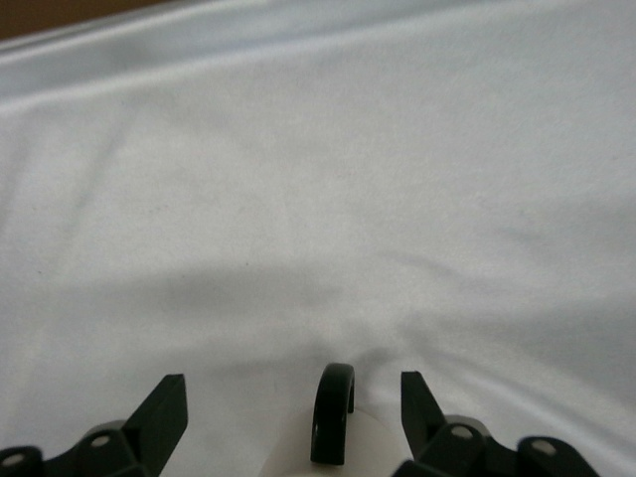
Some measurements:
**The black handle at [332, 412], left or right of the fingertips, and how much (cm)? Return JSON. Count right as positive.**
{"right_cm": 1.7}

**If the hand keeps moving straight where it points, how far until the fingertips are level with the black handle at [332, 412] (cm)? Return JSON.**
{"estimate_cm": 3.6}

**In the gripper frame, how far must I translate up or down so I'm aligned with the white mug at [296, 450] (cm)? Return JSON. Positive means down.**
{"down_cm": 7.8}

